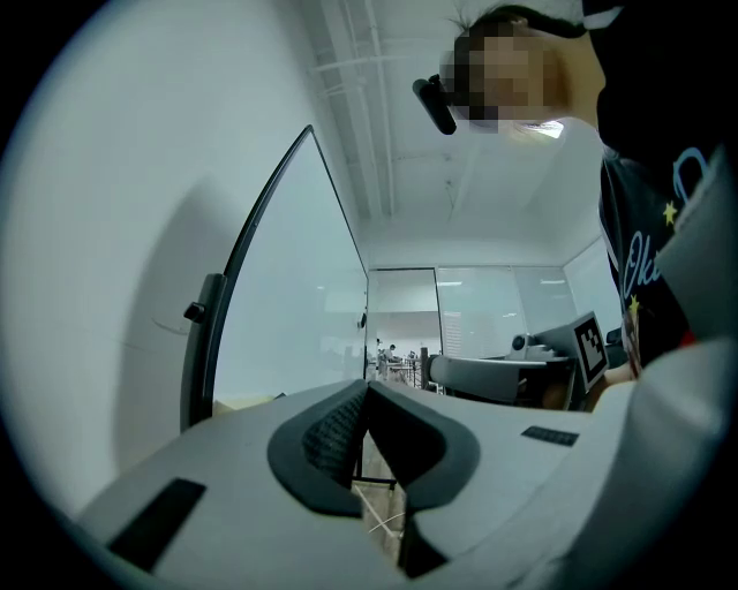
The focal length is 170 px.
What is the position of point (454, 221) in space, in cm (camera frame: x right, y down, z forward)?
(154.3, -129.8, 273.0)

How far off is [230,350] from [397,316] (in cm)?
242.8

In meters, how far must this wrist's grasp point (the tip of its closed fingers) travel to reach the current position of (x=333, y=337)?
0.589

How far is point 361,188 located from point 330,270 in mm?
2392

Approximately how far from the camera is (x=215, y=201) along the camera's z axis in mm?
406

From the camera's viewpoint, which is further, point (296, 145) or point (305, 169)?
point (305, 169)

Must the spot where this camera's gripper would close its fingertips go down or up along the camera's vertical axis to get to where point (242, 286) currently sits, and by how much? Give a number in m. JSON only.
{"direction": "up", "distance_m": 0.068}

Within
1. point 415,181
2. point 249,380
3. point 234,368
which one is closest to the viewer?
point 234,368

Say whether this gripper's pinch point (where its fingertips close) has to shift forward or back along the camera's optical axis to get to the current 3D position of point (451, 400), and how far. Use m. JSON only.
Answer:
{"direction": "back", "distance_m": 0.039}

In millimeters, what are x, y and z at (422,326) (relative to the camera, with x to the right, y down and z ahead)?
(794, 448, 2398)

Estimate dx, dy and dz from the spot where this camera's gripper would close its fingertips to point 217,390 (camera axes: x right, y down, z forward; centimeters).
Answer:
(-21.0, 7.5, 6.4)

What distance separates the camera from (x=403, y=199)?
2.688 meters

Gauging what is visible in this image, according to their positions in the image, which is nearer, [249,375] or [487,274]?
[249,375]

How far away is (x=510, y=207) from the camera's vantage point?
2.543 meters

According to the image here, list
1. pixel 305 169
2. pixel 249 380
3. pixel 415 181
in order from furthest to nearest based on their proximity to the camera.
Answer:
1. pixel 415 181
2. pixel 305 169
3. pixel 249 380

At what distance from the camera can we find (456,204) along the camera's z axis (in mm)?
2556

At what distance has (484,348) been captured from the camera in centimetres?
203.4

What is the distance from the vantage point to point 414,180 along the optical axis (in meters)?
2.338

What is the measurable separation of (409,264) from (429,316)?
84.8cm

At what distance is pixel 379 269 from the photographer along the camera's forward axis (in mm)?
2712

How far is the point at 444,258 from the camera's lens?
255.6 cm

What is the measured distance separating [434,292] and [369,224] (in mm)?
1656

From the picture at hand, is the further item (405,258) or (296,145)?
(405,258)

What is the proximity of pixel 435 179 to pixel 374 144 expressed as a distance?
108.4 cm

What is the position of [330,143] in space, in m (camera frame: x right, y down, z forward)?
(-0.387, -1.612, 1.468)

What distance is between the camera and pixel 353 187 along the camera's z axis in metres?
2.432

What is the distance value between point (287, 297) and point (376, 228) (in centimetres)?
286.9
